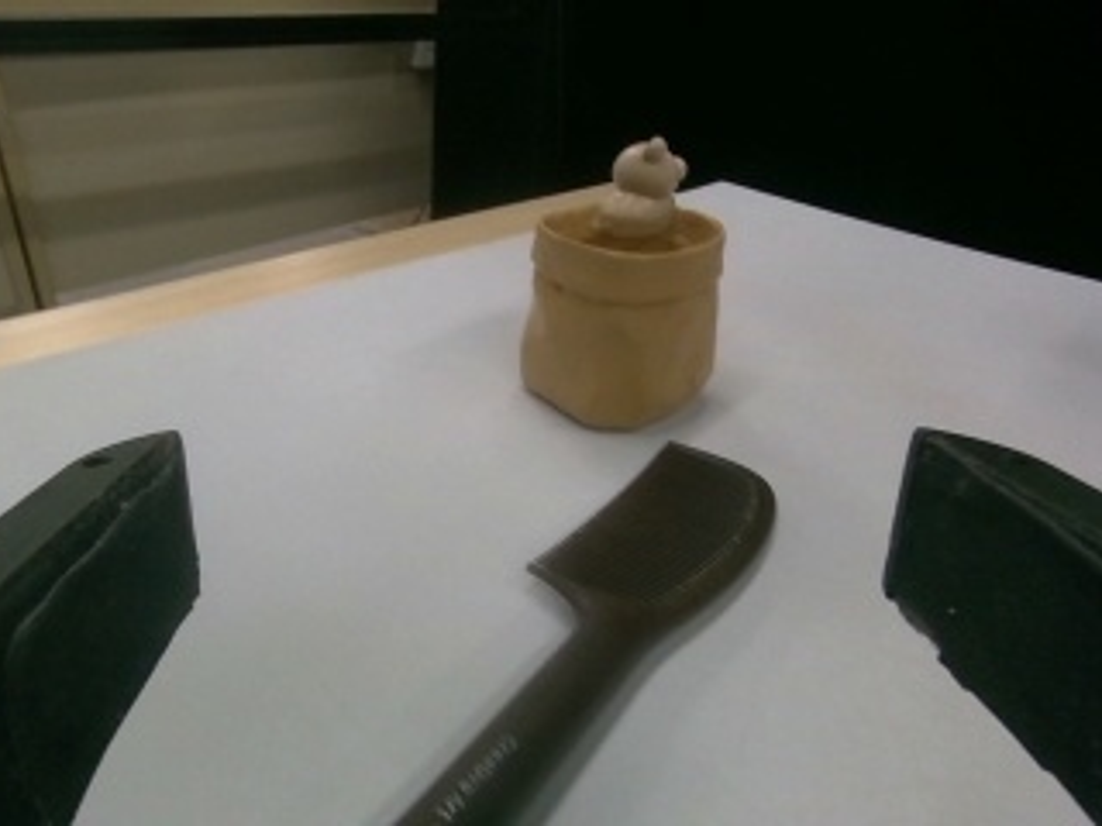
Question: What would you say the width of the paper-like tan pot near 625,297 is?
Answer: Roughly 7.4 cm.

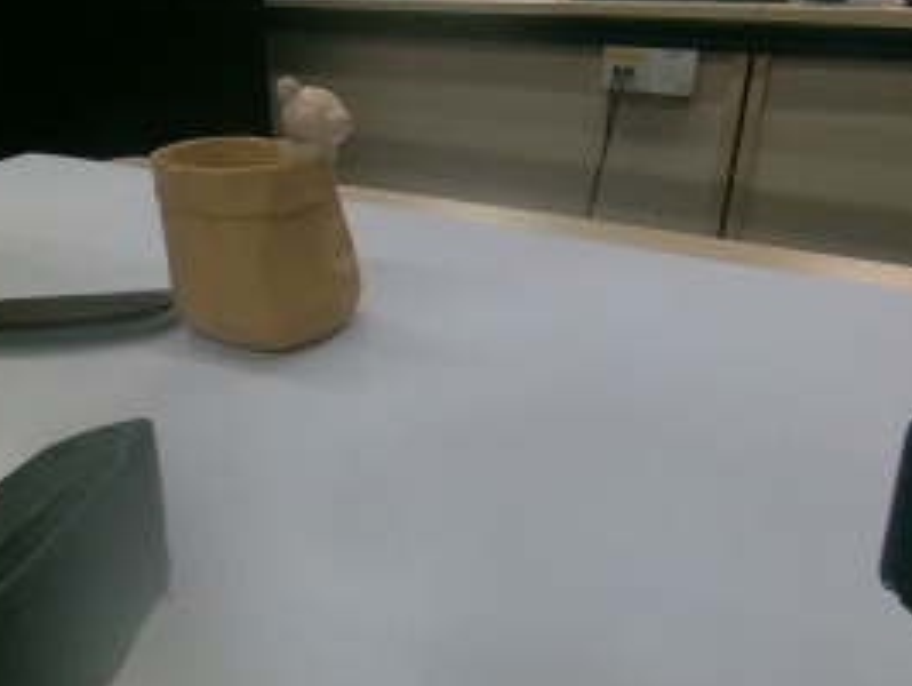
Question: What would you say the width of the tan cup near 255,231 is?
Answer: Roughly 7.4 cm.

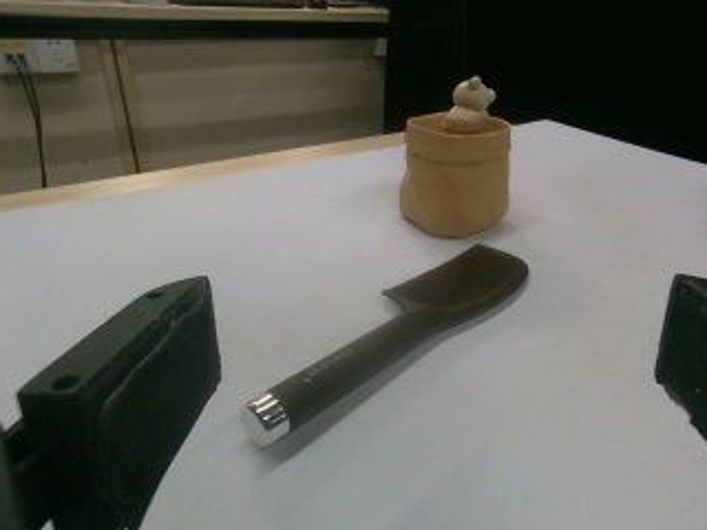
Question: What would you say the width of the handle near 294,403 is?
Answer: Roughly 1.8 cm.

